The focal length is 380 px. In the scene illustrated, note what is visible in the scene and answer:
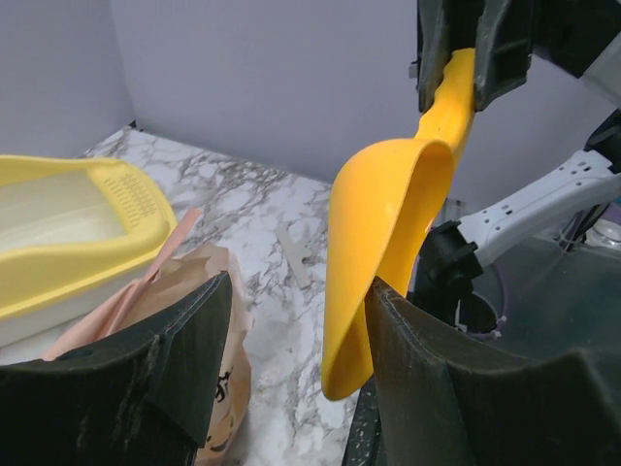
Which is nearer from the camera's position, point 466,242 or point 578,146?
point 466,242

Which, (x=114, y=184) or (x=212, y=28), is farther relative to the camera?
(x=212, y=28)

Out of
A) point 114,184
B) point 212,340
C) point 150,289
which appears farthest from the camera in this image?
point 114,184

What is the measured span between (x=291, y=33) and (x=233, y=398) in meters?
0.656

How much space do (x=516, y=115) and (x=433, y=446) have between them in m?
0.752

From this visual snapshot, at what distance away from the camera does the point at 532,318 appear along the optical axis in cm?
62.5

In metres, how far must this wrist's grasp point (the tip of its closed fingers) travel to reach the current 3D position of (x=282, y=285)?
0.479

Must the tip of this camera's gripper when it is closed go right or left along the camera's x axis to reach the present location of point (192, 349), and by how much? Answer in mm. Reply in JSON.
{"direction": "left", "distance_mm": 26}

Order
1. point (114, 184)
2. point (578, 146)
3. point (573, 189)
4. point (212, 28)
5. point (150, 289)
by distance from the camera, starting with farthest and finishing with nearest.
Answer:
point (212, 28) > point (578, 146) > point (114, 184) > point (573, 189) > point (150, 289)

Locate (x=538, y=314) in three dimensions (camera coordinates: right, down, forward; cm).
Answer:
(37.8, 12.8, 63.3)

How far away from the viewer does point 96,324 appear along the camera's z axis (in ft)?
0.721

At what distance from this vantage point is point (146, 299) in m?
0.265

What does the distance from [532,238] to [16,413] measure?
0.880 m

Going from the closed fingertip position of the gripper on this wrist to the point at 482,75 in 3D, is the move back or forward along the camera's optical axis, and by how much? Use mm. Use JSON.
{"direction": "forward", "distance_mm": 41}

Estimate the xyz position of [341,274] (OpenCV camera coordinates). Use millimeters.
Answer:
(9, 12, 128)

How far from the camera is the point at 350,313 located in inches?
4.65

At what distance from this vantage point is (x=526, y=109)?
2.207 ft

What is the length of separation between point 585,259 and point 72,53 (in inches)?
43.31

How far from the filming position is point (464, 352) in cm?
7.7

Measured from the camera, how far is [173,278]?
279mm

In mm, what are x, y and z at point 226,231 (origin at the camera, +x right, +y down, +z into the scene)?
(-159, -11, 701)

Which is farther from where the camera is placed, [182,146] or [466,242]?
[182,146]

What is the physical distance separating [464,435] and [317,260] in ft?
2.014

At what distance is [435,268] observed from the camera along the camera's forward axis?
1.718 feet

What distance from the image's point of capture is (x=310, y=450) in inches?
17.54

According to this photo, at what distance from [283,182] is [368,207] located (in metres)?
0.713

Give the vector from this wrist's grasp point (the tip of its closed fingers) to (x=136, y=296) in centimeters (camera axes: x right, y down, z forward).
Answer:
(-10.7, 1.9, 9.4)
